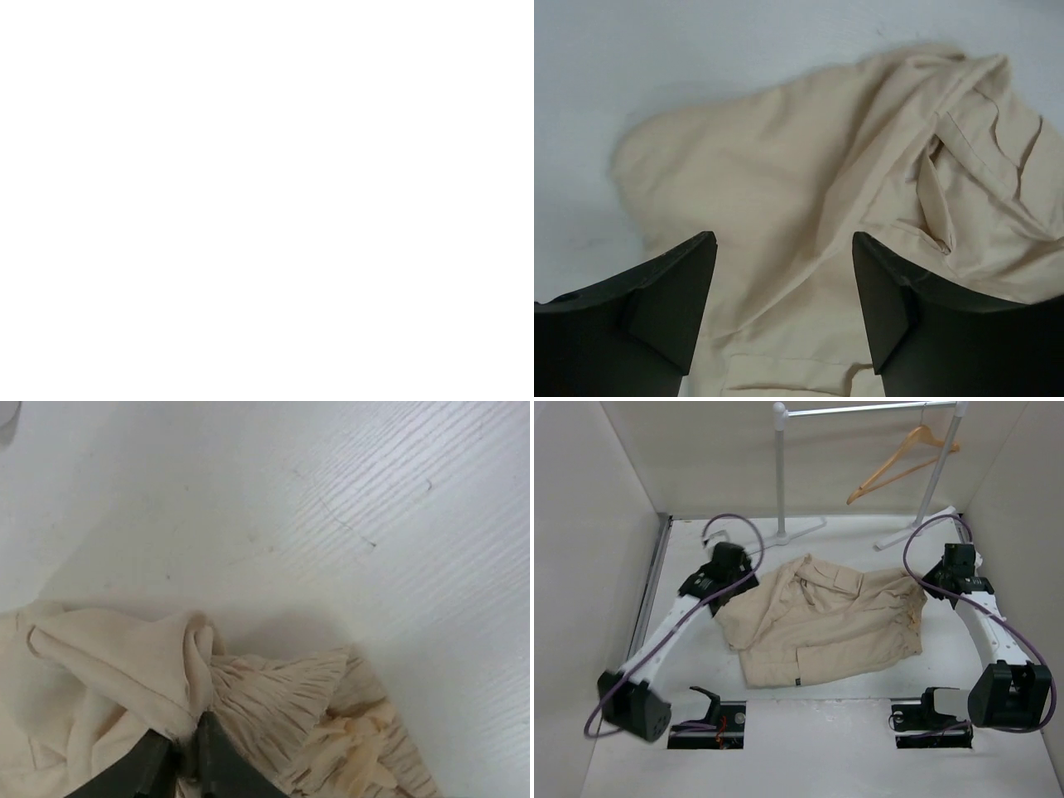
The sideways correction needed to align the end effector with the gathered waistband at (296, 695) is 0.049 m right.
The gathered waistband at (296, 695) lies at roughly 0.221 m from the camera.
